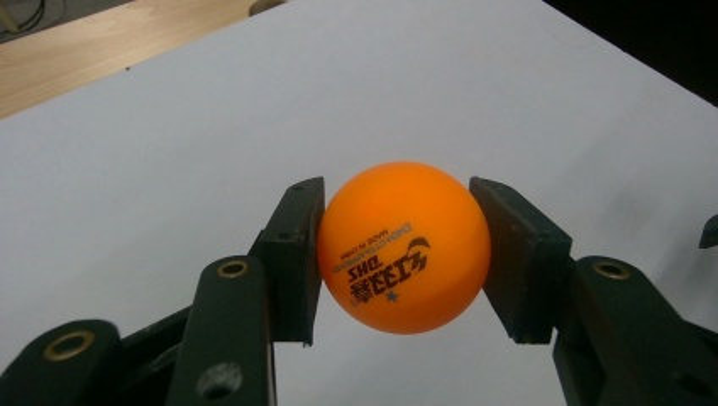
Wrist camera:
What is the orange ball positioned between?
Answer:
two dark gripper jaws
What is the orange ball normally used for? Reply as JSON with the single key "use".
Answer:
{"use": "playing table tennis"}
Between the spot at pixel column 427, row 239 and the spot at pixel column 53, row 144, what's closest to the camera?
Answer:
The spot at pixel column 427, row 239.
What is the depth value of the spot at pixel column 70, row 126?
Answer:
Around 24.6 cm.
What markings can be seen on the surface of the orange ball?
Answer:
It is printed with dark Chinese characters, the letters DHS and a small star.
